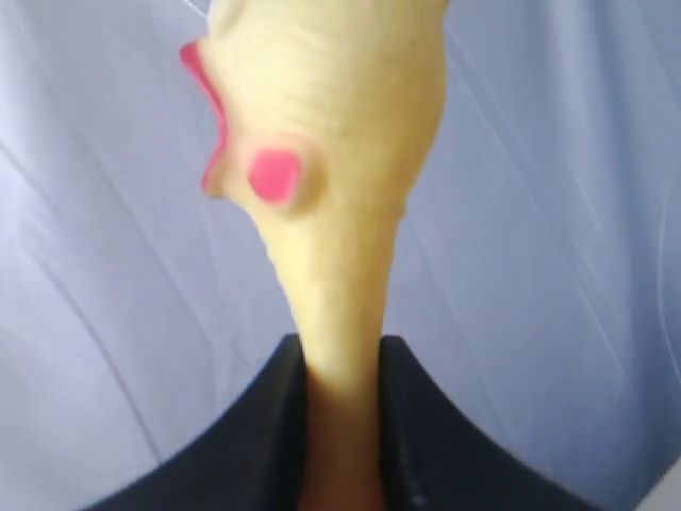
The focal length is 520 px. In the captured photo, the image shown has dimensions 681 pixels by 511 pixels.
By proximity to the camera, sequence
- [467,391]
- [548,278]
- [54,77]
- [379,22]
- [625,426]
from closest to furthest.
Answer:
[379,22], [54,77], [467,391], [548,278], [625,426]

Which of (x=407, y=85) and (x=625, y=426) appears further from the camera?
(x=625, y=426)

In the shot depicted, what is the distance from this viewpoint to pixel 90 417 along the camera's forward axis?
50.5 cm

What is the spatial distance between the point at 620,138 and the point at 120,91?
27.52 inches

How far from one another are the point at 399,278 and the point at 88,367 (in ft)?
1.15

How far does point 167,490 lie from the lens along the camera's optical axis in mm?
61

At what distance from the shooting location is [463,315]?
0.68 meters

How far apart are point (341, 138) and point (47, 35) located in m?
0.50

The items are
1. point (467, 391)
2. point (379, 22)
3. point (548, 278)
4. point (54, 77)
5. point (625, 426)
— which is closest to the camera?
point (379, 22)

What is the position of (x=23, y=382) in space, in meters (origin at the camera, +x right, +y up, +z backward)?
(-0.288, -0.138, -0.483)

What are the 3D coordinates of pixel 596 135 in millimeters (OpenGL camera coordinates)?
(379, 142, -779)

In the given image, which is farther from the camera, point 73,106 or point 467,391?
point 467,391

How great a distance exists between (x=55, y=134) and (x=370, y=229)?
48.3 cm

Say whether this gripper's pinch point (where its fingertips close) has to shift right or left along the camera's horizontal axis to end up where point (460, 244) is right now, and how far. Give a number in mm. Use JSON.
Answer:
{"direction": "right", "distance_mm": 156}

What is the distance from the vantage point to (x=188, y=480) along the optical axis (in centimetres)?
6.4

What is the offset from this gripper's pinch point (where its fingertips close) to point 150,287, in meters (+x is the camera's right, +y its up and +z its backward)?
(-0.189, -0.024, -0.404)

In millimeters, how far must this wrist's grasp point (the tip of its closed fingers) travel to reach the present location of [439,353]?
578

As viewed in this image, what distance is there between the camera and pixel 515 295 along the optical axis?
72.1 cm

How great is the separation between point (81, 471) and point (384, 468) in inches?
20.13

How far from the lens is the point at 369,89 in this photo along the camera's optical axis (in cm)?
9.2

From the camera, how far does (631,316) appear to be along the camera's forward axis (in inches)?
32.07

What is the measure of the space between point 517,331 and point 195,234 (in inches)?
17.82

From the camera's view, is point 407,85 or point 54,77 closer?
point 407,85

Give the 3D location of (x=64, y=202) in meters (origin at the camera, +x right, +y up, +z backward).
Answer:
(-0.255, 0.027, -0.491)

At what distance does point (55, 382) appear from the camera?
1.619ft

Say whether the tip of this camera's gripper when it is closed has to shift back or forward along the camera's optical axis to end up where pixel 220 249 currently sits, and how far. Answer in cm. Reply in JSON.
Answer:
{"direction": "forward", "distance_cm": 43.5}

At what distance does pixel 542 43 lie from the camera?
73.7 cm
